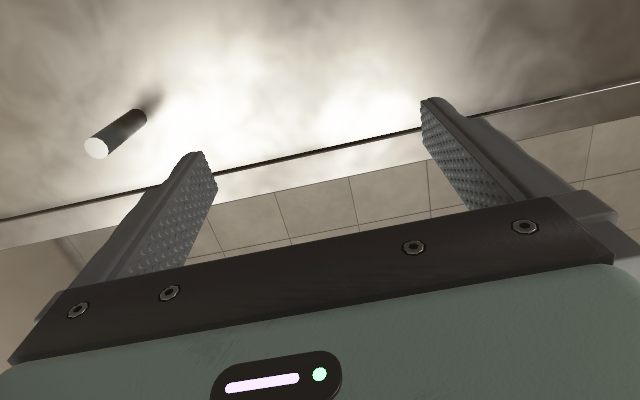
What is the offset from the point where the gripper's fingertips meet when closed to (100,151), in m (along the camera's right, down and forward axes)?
(-0.188, -0.015, 0.127)

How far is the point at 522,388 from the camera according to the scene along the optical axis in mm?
43

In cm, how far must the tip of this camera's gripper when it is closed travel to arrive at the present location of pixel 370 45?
21.4

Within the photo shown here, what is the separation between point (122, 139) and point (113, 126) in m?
0.014

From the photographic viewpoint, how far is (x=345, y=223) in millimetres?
1490

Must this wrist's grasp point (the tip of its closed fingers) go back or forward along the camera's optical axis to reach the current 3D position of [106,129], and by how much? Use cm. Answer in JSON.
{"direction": "forward", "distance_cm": 13.8}

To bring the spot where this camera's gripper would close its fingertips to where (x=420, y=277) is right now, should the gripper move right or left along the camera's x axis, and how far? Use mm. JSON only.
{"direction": "right", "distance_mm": 21}

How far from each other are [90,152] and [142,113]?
0.083 meters

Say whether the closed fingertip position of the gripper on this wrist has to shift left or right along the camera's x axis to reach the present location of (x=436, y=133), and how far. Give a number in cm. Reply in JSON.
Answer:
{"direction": "right", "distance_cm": 5.4}

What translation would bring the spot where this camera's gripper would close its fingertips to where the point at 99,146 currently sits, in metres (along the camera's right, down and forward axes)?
(-0.187, -0.019, 0.125)

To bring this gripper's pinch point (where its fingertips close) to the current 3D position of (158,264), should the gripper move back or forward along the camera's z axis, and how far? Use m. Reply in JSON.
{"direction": "back", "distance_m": 0.059}

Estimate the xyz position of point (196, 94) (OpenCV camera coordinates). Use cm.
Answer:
(-12.8, -11.0, 37.1)

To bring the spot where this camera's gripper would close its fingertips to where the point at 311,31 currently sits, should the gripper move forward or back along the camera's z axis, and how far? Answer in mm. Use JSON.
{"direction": "forward", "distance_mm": 159}

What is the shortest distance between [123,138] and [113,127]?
1.2 centimetres

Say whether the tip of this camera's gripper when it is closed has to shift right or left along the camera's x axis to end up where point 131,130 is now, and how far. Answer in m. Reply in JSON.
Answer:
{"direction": "left", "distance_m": 0.181}

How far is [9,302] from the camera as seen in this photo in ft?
4.121

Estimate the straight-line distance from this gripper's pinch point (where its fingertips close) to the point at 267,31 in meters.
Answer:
0.213

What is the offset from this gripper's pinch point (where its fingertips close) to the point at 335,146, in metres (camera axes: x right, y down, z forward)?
(0.021, -0.033, 0.216)

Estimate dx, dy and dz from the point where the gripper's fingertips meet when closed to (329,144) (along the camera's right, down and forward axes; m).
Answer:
(0.014, -0.036, 0.219)

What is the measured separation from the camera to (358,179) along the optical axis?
54.54 inches
